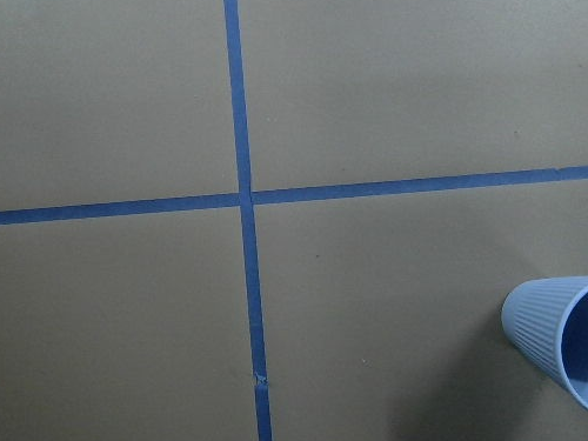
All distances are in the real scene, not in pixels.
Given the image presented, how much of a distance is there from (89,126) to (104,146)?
0.018 metres

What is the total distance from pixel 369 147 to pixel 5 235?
10.90 inches

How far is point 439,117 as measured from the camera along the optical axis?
41.0 cm

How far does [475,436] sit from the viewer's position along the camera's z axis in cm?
40.6

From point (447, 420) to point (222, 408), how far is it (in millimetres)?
166

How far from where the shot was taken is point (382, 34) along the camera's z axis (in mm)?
410

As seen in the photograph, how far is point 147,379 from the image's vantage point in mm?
401

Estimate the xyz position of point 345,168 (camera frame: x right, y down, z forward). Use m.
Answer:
(0.038, -0.039, 0.408)

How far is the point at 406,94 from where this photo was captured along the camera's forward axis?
0.410m

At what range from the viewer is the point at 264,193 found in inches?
15.97

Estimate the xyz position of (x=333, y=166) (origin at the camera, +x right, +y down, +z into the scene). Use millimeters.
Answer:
(29, -40, 407)

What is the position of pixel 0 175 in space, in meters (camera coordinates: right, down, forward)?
(-0.216, -0.033, 0.401)

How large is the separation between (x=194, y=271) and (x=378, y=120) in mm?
176

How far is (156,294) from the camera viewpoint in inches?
15.83

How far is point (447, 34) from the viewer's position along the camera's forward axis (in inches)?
16.21

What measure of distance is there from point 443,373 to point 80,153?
0.314 metres

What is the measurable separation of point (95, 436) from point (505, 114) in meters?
0.386

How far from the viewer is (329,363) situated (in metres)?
0.404
